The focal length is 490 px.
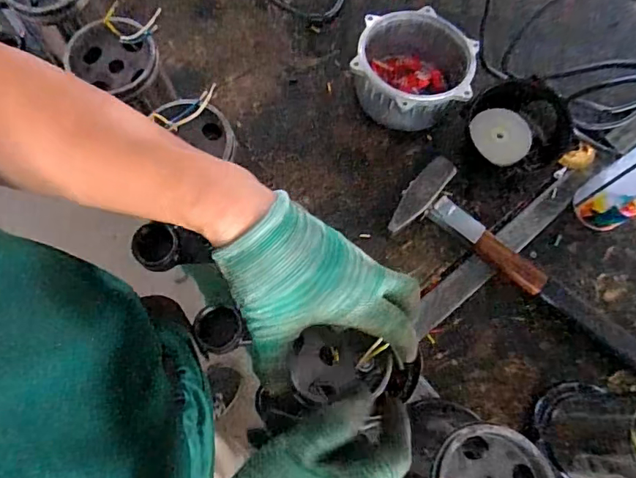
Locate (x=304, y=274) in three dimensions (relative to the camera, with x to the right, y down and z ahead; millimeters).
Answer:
(-9, 23, 317)

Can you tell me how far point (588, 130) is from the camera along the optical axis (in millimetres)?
692

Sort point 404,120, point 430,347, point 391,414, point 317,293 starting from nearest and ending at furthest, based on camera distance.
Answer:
point 317,293
point 391,414
point 430,347
point 404,120

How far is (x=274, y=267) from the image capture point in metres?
0.314

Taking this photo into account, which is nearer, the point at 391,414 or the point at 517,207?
the point at 391,414

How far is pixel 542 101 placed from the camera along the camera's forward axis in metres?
0.635

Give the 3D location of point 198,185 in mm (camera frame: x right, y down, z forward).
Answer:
(-78, -34, 316)

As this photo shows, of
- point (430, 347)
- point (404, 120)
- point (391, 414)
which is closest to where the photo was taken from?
point (391, 414)

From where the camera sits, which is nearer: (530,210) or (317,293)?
(317,293)

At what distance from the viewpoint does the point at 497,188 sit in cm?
65.9

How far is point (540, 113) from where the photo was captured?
640mm

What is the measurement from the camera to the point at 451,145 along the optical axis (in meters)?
0.670

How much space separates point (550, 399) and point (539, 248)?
18.7 cm

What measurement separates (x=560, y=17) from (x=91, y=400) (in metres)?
0.853

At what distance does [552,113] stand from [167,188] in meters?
0.524

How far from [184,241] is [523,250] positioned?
1.406ft

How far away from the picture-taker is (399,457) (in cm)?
32.0

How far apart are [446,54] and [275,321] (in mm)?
533

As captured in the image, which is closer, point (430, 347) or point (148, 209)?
point (148, 209)

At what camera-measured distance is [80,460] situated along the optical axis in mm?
260

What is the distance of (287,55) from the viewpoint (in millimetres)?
725

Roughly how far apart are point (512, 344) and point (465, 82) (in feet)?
1.063

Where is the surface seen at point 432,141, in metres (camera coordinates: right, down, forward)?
(0.156, -0.134, 0.680)
